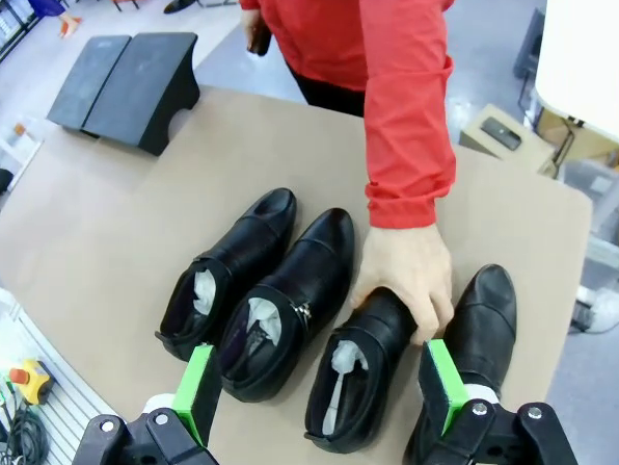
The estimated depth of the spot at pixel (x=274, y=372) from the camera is 15.6 in.
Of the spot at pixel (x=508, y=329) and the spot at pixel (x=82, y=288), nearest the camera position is the spot at pixel (x=508, y=329).
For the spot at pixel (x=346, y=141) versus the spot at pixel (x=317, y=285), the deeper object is the spot at pixel (x=346, y=141).
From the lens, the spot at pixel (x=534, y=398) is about 14.5 in away.
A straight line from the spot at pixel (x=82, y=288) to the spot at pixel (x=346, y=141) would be 20.7 in long.
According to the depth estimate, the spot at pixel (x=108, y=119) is 26.5 in from the camera.
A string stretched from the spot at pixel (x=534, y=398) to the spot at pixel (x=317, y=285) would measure 12.0 in.
